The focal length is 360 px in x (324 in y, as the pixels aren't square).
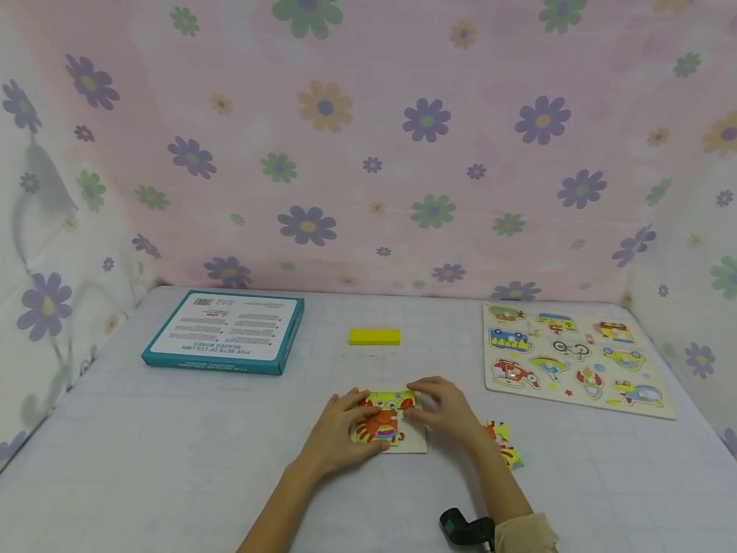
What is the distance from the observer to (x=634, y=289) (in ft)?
2.292

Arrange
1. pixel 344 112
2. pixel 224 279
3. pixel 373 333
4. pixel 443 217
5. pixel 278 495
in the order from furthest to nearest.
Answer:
1. pixel 224 279
2. pixel 373 333
3. pixel 443 217
4. pixel 344 112
5. pixel 278 495

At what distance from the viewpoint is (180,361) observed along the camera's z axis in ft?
1.955

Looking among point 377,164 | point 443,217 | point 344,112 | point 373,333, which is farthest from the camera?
point 373,333

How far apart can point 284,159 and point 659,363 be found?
2.416 feet

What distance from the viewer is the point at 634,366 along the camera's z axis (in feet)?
1.998

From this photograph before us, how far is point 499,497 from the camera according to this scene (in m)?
0.401

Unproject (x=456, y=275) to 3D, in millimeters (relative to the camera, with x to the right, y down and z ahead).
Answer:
(170, -3, 690)

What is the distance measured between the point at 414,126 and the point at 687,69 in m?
0.338

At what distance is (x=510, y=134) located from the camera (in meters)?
0.486

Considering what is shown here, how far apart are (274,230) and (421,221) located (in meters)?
0.252

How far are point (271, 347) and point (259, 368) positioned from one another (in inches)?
1.54

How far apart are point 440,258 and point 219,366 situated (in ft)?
1.406

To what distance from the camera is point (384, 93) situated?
455 millimetres

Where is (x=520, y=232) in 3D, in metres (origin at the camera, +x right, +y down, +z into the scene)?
(0.262, -0.085, 0.605)

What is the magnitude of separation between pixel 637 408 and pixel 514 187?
43.6cm

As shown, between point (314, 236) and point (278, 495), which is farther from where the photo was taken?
point (314, 236)

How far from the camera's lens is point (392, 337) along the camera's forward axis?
651mm

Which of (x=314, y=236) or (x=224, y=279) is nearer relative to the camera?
(x=314, y=236)

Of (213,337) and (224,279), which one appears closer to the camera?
(213,337)

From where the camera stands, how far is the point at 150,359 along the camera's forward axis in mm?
603

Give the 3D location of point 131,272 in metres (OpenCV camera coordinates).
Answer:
(-0.440, -0.008, 0.697)

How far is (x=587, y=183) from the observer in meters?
0.528
